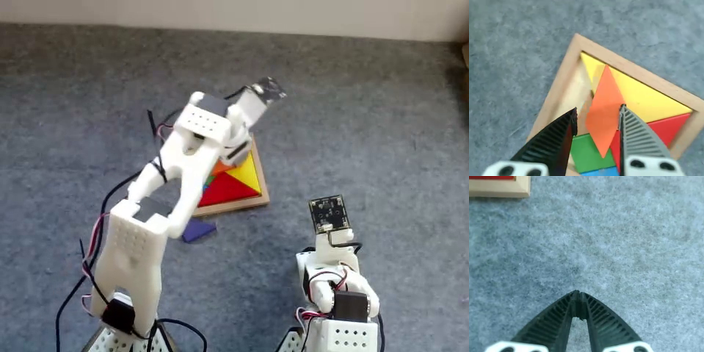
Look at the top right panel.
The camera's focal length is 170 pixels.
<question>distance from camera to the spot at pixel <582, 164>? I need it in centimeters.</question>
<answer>15.3</answer>
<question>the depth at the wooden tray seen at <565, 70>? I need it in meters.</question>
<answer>0.137</answer>
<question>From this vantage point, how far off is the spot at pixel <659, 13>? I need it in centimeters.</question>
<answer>12.5</answer>
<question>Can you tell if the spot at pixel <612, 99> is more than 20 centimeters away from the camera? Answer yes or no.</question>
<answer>no</answer>
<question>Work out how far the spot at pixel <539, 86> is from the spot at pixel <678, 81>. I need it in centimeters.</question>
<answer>11.5</answer>
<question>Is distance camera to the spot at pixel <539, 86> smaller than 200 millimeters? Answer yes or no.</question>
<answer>yes</answer>
